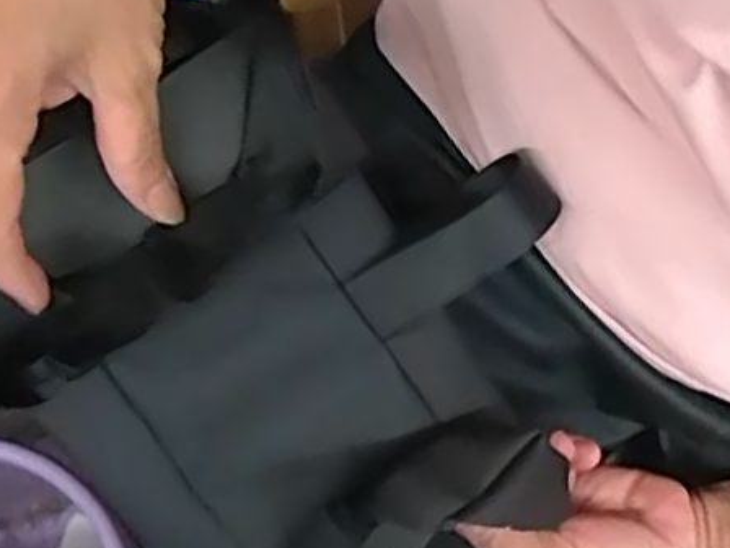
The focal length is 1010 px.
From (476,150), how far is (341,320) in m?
0.099

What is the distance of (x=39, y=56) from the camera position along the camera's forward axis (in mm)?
288

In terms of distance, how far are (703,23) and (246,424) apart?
20.5cm

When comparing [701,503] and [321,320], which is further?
[701,503]

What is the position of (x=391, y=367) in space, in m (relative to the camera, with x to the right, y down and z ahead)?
(0.010, 0.035, 0.373)

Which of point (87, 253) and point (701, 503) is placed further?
point (701, 503)

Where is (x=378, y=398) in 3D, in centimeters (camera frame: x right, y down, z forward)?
(0.5, 4.6, 37.2)

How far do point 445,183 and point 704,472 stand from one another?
180 millimetres

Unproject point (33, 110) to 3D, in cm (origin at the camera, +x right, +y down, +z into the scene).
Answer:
(-9.6, -4.7, 29.7)

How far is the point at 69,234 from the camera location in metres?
0.373

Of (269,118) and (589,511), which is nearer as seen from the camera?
(269,118)

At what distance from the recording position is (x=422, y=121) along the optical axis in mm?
435

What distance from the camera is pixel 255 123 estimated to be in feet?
1.174

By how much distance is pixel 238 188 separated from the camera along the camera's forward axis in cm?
36.2

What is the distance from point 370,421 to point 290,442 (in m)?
0.030

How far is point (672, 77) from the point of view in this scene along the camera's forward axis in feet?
1.017

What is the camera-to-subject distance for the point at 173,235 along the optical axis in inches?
14.13

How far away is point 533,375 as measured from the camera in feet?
1.491

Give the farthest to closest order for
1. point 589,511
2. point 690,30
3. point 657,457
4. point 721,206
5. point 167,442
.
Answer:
point 657,457, point 589,511, point 167,442, point 721,206, point 690,30

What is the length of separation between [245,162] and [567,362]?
181mm

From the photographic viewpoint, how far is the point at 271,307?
0.369m

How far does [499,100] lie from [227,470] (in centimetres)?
17.4

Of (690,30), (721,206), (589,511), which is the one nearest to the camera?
(690,30)
